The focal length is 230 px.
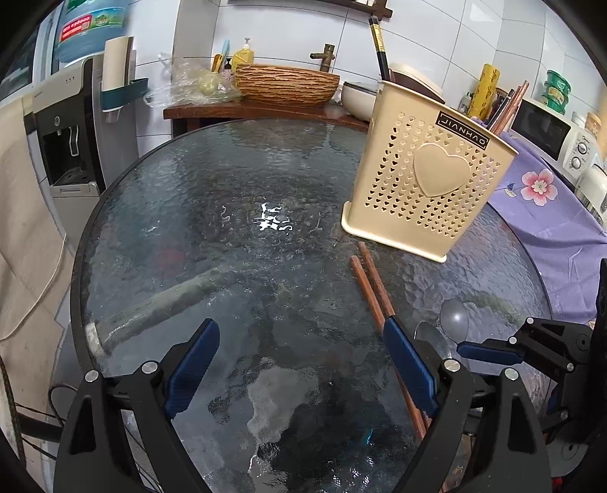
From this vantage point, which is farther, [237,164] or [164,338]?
[237,164]

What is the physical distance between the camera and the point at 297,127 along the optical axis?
501 mm

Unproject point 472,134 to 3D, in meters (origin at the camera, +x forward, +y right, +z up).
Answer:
(0.135, 0.140, 0.100)

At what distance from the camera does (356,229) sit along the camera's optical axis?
0.787ft

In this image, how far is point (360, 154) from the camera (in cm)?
44.1

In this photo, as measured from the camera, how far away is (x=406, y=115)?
0.145m

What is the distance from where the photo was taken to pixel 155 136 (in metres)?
0.670

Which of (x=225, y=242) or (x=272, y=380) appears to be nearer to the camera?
(x=272, y=380)

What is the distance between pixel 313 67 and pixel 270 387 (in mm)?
1188

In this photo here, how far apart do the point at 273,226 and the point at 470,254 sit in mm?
273

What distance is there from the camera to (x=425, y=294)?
20.3 cm

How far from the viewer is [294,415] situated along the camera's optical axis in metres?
0.118

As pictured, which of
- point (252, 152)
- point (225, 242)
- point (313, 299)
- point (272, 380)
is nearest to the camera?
point (272, 380)

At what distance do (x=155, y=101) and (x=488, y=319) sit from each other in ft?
3.243

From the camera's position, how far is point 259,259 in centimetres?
19.9

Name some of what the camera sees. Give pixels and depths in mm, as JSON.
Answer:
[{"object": "cream perforated plastic utensil holder", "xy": [429, 182], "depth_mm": 179}]

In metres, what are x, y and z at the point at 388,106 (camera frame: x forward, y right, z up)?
(0.144, 0.066, 0.115)

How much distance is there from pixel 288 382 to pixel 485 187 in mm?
233
